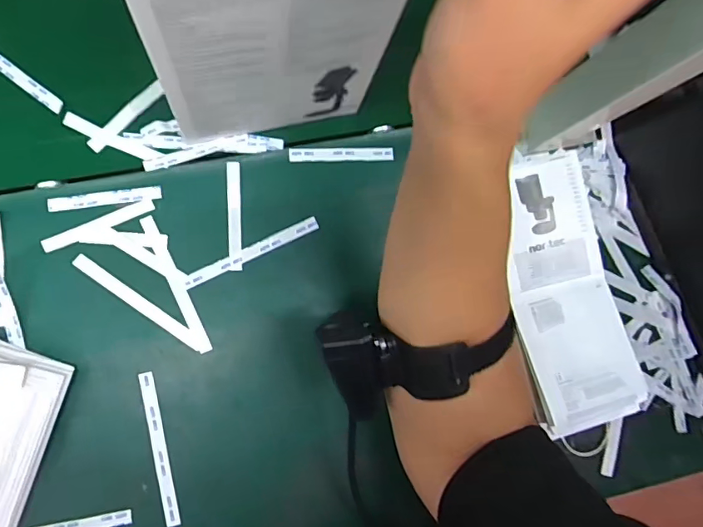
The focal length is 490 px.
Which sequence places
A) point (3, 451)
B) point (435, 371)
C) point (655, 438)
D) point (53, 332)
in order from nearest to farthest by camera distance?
point (435, 371)
point (3, 451)
point (53, 332)
point (655, 438)

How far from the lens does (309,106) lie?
392 mm

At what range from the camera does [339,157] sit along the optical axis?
41.2 cm

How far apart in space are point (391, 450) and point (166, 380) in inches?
7.16

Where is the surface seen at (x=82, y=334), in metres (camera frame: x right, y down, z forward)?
(-0.210, 0.055, 0.364)

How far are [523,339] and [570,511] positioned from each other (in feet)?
0.35

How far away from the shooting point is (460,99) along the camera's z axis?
0.19 metres

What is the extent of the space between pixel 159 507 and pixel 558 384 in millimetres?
307

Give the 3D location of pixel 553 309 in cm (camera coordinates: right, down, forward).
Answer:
(14.0, 3.2, 35.6)

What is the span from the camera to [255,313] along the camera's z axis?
398 millimetres

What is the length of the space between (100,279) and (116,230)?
4.1 cm

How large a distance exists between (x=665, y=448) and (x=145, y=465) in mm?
445

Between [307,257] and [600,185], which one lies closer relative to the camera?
[307,257]

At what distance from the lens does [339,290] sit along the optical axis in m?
0.41

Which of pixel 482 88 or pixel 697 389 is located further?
pixel 697 389

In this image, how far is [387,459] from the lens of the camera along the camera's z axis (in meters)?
0.38

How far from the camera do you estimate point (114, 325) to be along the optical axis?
14.50 inches

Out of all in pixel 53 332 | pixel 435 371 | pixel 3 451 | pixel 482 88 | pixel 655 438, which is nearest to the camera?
pixel 482 88

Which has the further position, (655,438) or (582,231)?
(655,438)

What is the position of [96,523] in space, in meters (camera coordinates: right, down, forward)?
(-0.195, 0.198, 0.356)

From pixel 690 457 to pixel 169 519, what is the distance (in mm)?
452

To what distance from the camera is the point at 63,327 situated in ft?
1.19

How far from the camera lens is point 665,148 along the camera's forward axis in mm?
497
